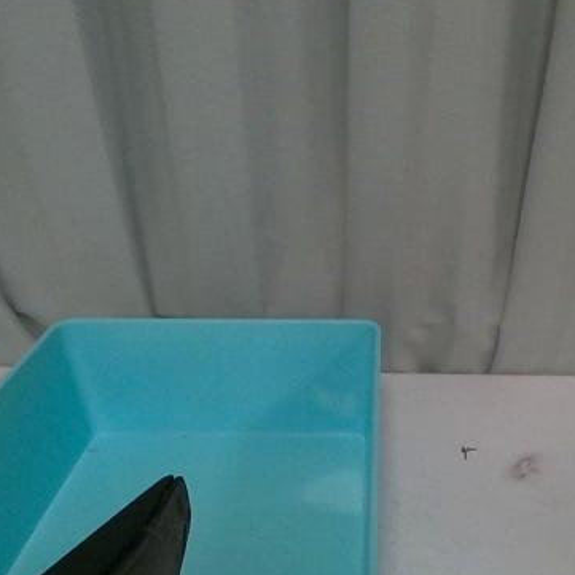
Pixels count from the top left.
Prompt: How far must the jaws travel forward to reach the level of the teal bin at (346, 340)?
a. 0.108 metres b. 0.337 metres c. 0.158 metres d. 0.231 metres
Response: b

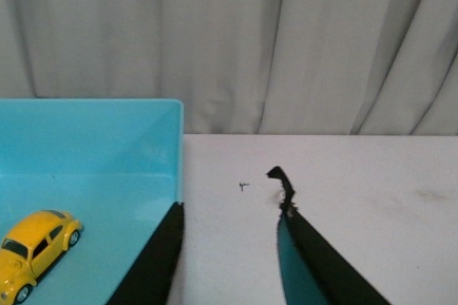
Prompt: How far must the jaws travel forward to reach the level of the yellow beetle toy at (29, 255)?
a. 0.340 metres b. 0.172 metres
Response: b

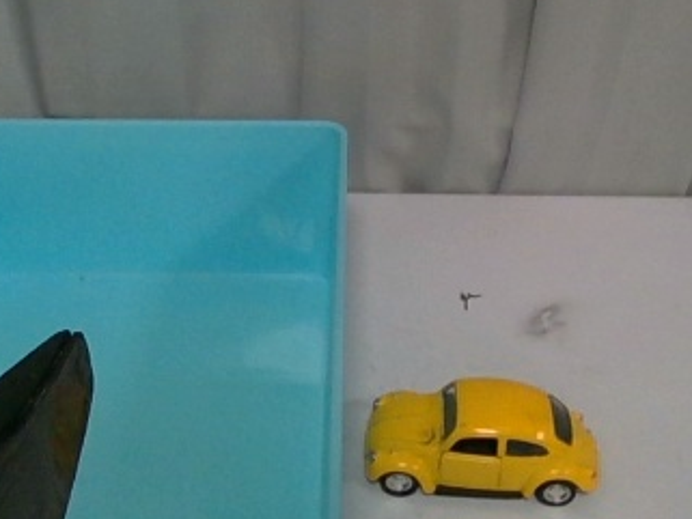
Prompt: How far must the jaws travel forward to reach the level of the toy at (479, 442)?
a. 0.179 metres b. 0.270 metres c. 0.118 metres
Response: a

